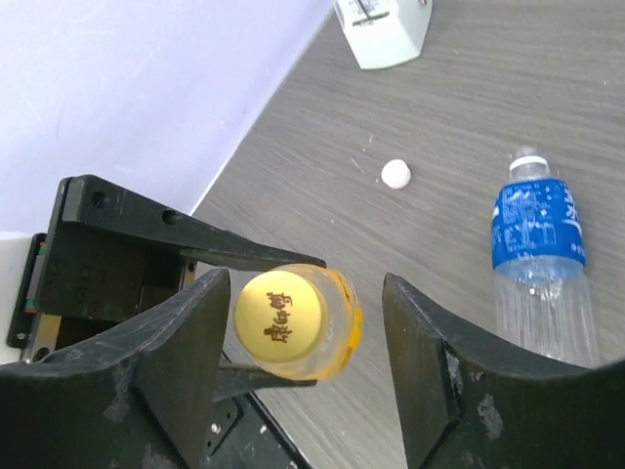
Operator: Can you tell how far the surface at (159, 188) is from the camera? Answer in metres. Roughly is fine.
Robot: 0.74 m
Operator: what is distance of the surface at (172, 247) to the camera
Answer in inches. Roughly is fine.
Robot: 8 in
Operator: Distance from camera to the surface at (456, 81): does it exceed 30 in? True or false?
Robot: false
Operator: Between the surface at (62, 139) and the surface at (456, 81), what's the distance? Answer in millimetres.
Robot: 552 mm
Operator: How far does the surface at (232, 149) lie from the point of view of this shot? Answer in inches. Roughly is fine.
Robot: 28 in
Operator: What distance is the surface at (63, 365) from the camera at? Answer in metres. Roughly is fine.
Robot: 0.07 m
